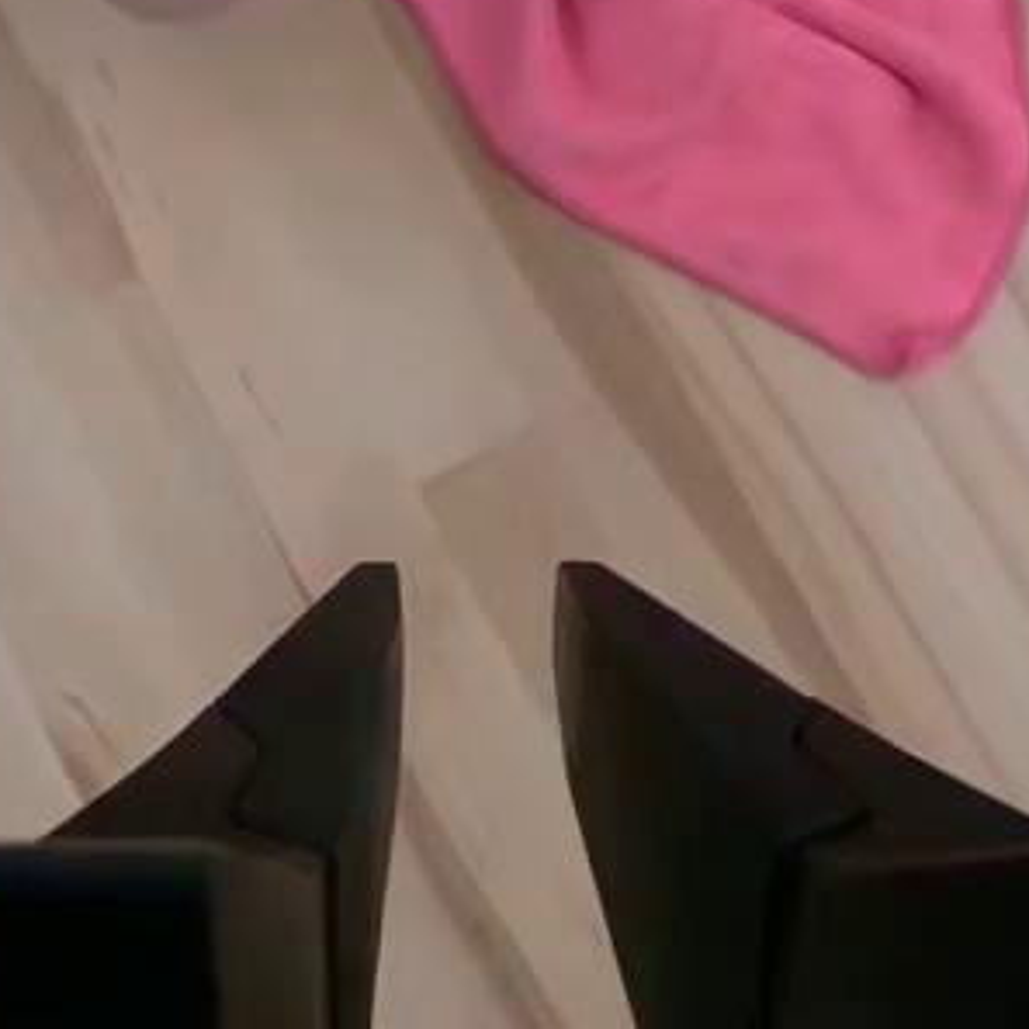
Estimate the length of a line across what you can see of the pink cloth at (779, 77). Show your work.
Real span ≈ 19.6 cm
Opposite edges: (448, 77), (1023, 77)
Span in pixels = 1023 - 448 = 575 px
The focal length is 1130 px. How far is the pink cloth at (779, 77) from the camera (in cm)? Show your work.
Distance from the camera = focal length * real span / span in pixels = 1130 * 19.6 / 575 = 38.5 cm
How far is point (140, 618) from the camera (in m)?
0.358
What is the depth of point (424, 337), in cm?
37.3
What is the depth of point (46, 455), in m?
0.364
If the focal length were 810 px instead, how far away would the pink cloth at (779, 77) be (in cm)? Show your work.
Distance from the camera = focal length * real span / span in pixels = 810 * 19.6 / 575 = 27.6 cm
